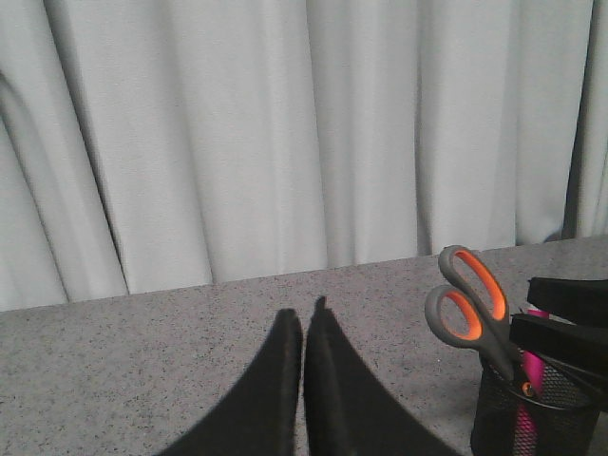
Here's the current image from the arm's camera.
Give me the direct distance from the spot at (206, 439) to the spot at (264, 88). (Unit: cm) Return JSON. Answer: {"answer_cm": 50.6}
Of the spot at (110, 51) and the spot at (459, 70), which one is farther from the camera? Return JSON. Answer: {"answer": "spot at (459, 70)"}
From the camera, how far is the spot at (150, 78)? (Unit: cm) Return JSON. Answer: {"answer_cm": 50.1}
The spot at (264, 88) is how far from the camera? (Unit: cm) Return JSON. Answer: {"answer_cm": 53.8}
